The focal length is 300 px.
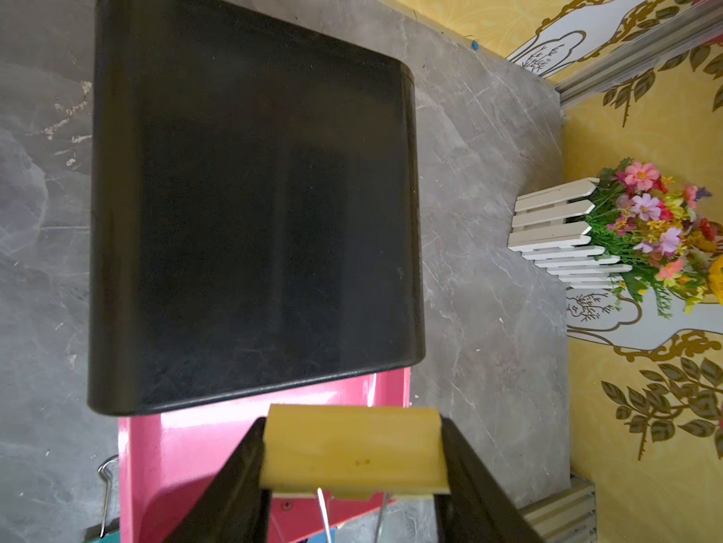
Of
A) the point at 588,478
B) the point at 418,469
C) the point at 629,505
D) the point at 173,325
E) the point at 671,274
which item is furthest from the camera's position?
the point at 588,478

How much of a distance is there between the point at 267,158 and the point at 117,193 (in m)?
0.072

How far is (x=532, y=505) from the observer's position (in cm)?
53.0

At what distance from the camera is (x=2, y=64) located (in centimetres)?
23.6

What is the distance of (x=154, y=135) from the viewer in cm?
13.5

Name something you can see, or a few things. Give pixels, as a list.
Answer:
- yellow clip [354,451]

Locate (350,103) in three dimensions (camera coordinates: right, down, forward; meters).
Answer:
(-0.007, -0.097, 0.183)

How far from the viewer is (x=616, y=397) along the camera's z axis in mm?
588

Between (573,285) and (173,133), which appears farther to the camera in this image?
(573,285)

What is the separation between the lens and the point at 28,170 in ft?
0.794

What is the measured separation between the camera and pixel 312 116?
6.73 inches

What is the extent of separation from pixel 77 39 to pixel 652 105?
837 mm

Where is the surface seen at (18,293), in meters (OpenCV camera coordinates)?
(-0.287, 0.017, 0.237)

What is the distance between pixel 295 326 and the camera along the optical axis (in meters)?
0.162

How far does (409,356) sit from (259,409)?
117 millimetres

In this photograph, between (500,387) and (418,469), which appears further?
(500,387)

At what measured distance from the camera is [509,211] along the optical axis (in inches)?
21.20

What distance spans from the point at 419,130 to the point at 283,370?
403 millimetres
